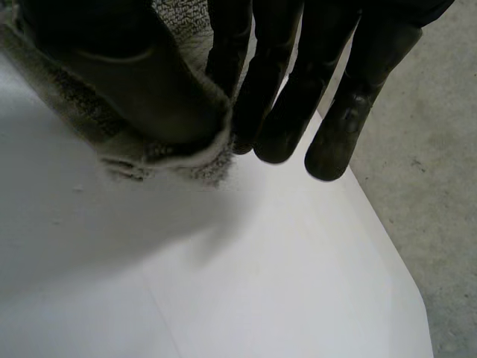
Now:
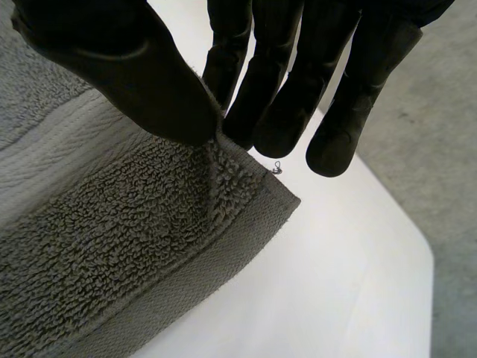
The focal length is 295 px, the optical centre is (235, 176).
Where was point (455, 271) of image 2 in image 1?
[439, 325]
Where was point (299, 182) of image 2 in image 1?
[336, 202]
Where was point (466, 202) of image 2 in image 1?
[461, 256]
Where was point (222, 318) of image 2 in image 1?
[304, 327]
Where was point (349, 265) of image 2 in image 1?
[380, 297]
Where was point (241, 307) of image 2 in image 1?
[316, 318]
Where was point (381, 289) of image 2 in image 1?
[402, 328]
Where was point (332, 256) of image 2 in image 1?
[368, 284]
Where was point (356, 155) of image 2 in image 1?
[363, 193]
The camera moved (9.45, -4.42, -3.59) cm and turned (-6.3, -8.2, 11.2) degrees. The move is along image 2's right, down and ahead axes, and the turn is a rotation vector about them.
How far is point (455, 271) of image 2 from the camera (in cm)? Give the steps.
Same point in image 1: (439, 325)
Lens distortion: small
Without the rotation = (439, 325) rotated by (6.3, 8.2, -11.2) degrees = (523, 253)
Disparity in x = 523 - 455 = 68 px
Pixels from centre = 523 - 235 = 288 px
Depth = (focal length * move right - pixels from centre * move ahead) / disparity = (295 * 9.45 - 288 * (-3.59)) / 68 = (2787.75 - (-1033.92)) / 68 = 3821.67 / 68 = 56.2 cm
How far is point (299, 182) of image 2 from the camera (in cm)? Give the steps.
Same point in image 1: (336, 202)
Lens distortion: small
Without the rotation = (336, 202) rotated by (6.3, 8.2, -11.2) degrees = (386, 145)
Disparity in x = 386 - 299 = 87 px
Pixels from centre = 386 - 235 = 151 px
Depth = (focal length * move right - pixels from centre * move ahead) / disparity = (295 * 9.45 - 151 * (-3.59)) / 87 = (2787.75 - (-542.09)) / 87 = 3329.84 / 87 = 38.3 cm
